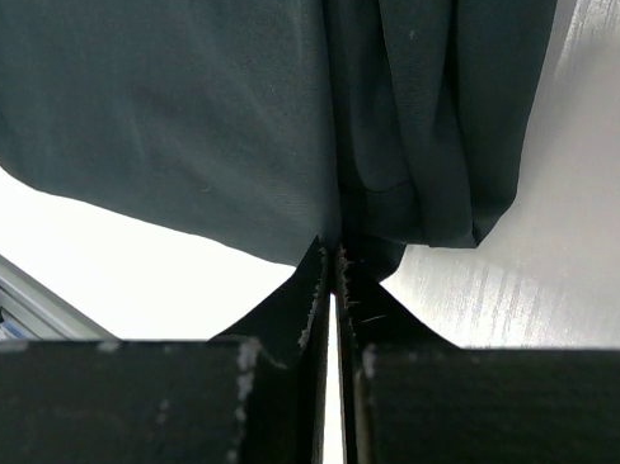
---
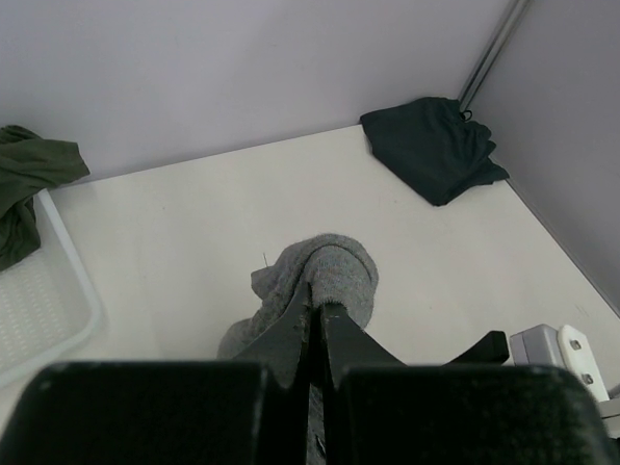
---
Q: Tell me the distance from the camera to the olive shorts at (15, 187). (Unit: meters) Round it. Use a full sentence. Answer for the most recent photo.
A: The camera is separated from the olive shorts at (15, 187) by 0.58 metres.
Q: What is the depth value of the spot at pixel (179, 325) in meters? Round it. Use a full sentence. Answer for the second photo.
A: The distance from the camera to the spot at pixel (179, 325) is 0.63 metres.
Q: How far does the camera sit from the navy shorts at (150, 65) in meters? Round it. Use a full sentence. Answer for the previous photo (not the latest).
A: Along the camera's viewing axis, the navy shorts at (150, 65) are 0.21 metres out.
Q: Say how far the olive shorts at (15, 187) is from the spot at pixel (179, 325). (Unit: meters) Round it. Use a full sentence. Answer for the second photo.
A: The distance separating the olive shorts at (15, 187) and the spot at pixel (179, 325) is roughly 0.30 metres.
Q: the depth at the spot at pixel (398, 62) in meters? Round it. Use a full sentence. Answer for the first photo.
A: The distance from the camera to the spot at pixel (398, 62) is 0.13 metres.
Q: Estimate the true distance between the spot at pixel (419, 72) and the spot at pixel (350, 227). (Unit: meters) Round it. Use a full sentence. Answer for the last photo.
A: The distance separating the spot at pixel (419, 72) and the spot at pixel (350, 227) is roughly 0.40 metres.
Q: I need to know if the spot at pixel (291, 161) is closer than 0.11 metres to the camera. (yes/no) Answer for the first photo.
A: no
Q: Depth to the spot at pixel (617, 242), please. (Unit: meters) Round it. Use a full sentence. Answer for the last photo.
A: The camera depth at the spot at pixel (617, 242) is 0.79 metres.
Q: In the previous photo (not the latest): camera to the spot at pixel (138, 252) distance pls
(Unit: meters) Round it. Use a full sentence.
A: From where the picture was taken, the spot at pixel (138, 252) is about 0.29 metres away.
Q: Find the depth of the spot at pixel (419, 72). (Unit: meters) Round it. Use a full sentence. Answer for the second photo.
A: The spot at pixel (419, 72) appears at a camera distance of 0.90 metres.
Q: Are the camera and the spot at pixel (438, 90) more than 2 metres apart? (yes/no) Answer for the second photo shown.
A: no
